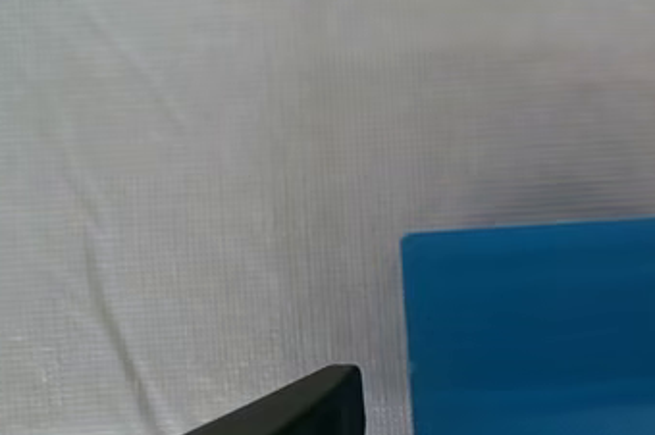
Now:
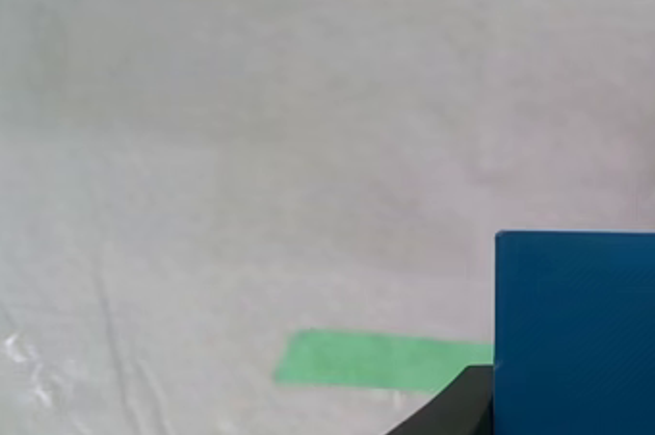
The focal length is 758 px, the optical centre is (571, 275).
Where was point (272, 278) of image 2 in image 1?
hidden
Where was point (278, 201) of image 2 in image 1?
[429, 94]
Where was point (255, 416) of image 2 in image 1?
out of view
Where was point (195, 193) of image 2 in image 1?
[258, 103]
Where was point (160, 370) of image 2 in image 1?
out of view
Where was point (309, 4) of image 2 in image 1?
out of view
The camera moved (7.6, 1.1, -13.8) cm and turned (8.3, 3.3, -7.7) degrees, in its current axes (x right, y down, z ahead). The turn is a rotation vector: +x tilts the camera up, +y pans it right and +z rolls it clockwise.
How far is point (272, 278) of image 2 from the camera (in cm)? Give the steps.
Match in image 1: hidden, so can't triangulate
Depth by eye ≈ 26.3 cm
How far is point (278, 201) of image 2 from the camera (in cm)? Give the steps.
Match in image 1: (429, 94)
Lens distortion: small
With the camera's turn undone = (429, 94) rotated by (-8.3, -3.3, 7.7) degrees = (406, 185)
Disparity in x = 406 - 278 = 128 px
Pixels from centre = 406 - 571 = -165 px
Depth = (focal length * move right - pixels from centre * move ahead) / disparity = (758 * 7.6 - (-165) * (-13.8)) / 128 = (5760.8 - 2277) / 128 = 3483.8 / 128 = 27.2 cm
